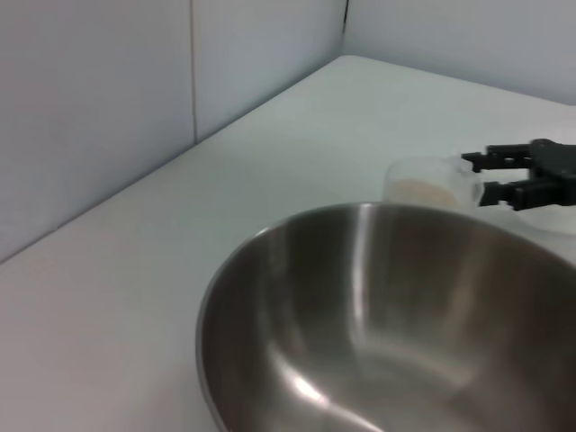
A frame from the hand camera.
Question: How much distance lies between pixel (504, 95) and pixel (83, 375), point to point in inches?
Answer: Around 24.9 inches.

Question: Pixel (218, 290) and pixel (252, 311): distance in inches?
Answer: roughly 1.6 inches

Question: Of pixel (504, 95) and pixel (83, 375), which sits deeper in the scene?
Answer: It's pixel (504, 95).

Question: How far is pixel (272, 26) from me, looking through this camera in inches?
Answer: Approximately 25.4 inches.

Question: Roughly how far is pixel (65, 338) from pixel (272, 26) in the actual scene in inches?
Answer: It comes to 17.2 inches.

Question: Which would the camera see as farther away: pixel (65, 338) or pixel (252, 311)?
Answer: The farther one is pixel (65, 338).

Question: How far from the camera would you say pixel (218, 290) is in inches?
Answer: About 11.0 inches.

